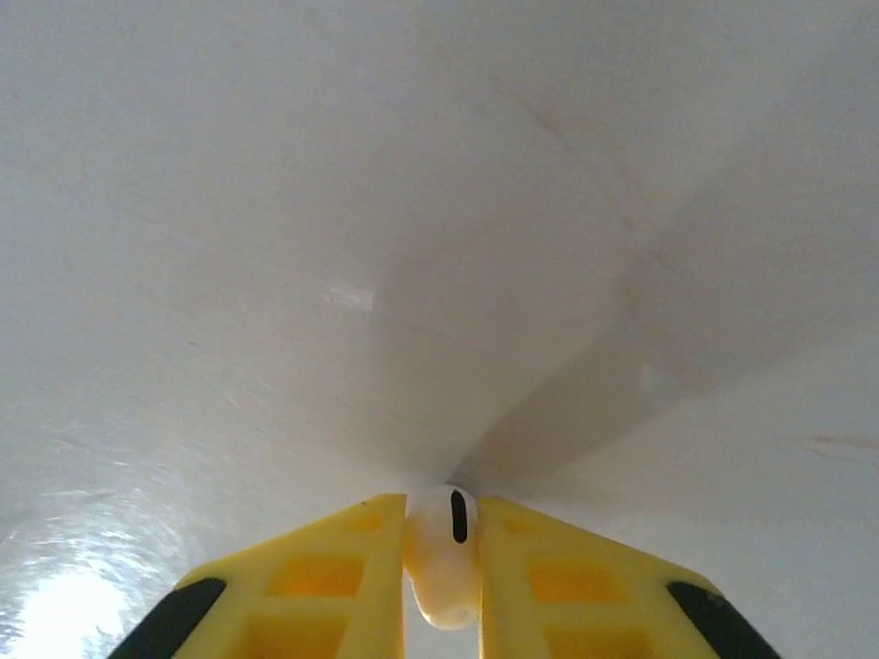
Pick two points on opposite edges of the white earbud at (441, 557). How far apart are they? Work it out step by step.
Physical size ≈ 2.2 cm
Opposite edges: (439, 488), (444, 628)
Size in the image = sqrt((444 - 439)^2 + (628 - 488)^2) = 140 px
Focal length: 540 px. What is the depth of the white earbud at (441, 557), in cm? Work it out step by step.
Depth = focal length * physical size / size in the image = 540 * 2.2 / 140 = 8.5 cm
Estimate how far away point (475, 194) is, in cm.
7.2
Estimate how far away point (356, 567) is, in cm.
6.9
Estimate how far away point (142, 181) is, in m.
0.081
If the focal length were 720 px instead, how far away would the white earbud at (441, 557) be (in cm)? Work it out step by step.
Depth = focal length * physical size / size in the image = 720 * 2.2 / 140 = 11.3 cm
